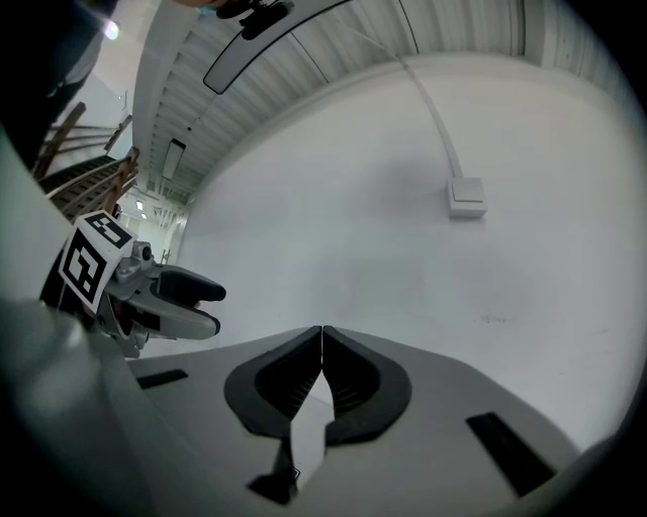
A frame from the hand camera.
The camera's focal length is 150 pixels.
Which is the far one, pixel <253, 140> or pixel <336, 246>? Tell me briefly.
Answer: Probably pixel <253, 140>.
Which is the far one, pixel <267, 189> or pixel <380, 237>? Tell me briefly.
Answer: Probably pixel <267, 189>.
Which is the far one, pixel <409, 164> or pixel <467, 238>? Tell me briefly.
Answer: Probably pixel <409, 164>.
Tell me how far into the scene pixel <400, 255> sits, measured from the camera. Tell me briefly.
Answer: 33.4 centimeters or so.
